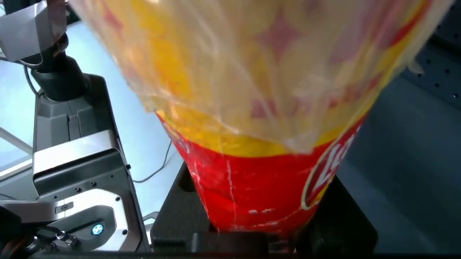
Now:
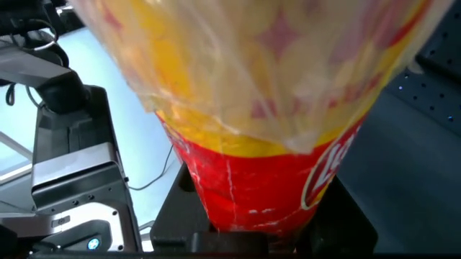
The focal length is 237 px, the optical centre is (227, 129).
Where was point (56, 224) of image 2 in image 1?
[59, 210]
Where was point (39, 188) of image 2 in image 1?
[41, 175]
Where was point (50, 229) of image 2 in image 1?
[54, 215]
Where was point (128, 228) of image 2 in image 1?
[132, 213]
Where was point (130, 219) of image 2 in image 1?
[133, 204]
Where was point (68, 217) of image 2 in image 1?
[71, 203]
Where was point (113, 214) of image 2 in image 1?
[116, 199]
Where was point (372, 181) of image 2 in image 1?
[378, 159]
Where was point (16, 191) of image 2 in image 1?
[17, 185]
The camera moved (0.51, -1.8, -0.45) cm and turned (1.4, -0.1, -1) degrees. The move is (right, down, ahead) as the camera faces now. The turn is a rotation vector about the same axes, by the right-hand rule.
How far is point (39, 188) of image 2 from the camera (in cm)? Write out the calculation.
Match in image 1: (41, 175)
Lens distortion: small
Without the rotation = (41, 175) rotated by (-1.4, 0.1, 1) degrees = (40, 178)
Disparity in y = 178 - 188 = -10 px
Pixels from centre = 178 - 129 = 49 px
Depth = (focal length · move down - pixels from centre · move ahead) / disparity = (237 · (-1.8) - 49 · (-0.45)) / (-10) = (-426.6 - (-22.05)) / (-10) = -404.55 / (-10) = 40.5 cm
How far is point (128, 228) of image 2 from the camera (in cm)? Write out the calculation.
Match in image 1: (132, 213)
Lens distortion: small
Without the rotation = (132, 213) rotated by (-1.4, 0.1, 1) degrees = (130, 218)
Disparity in y = 218 - 228 = -10 px
Pixels from centre = 218 - 129 = 89 px
Depth = (focal length · move down - pixels from centre · move ahead) / disparity = (237 · (-1.8) - 89 · (-0.45)) / (-10) = (-426.6 - (-40.05)) / (-10) = -386.55 / (-10) = 38.7 cm
